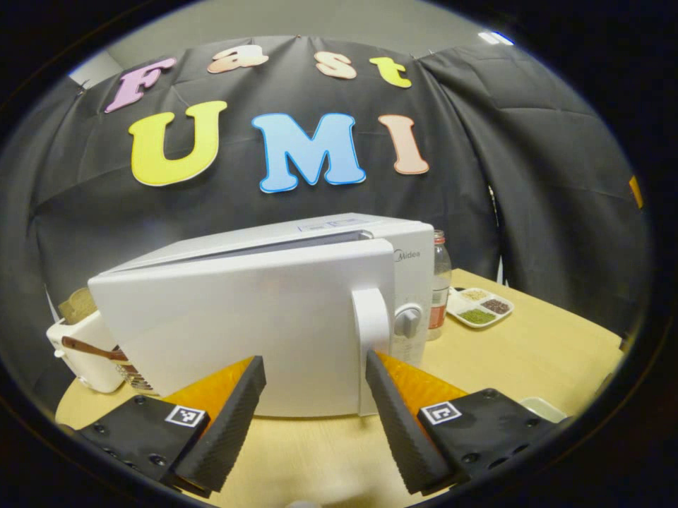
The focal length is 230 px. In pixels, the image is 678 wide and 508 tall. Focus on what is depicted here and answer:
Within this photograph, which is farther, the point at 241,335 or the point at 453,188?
the point at 453,188

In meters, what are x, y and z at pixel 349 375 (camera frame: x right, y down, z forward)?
(0.013, 0.128, 0.183)

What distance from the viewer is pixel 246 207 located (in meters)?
0.60

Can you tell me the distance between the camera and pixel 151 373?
0.16m

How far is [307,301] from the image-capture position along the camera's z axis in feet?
0.51

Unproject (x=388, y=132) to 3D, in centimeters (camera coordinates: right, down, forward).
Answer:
(21.0, -53.8, 75.9)

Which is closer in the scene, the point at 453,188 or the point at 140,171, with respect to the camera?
the point at 140,171

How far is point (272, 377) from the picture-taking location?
17.7cm

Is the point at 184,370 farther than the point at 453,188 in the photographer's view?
No

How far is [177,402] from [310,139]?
31.08 inches

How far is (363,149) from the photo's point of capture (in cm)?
72.4

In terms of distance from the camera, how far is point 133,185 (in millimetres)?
427

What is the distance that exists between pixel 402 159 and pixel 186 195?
29.92 inches

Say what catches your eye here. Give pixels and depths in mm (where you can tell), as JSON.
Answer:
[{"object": "wooden table", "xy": [525, 353]}, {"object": "white appliance", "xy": [87, 353]}, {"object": "white microwave", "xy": [284, 282], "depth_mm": 150}]

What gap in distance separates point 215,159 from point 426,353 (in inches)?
30.37

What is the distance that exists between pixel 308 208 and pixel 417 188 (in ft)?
1.41

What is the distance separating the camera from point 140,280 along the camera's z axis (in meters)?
0.14

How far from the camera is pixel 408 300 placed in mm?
240
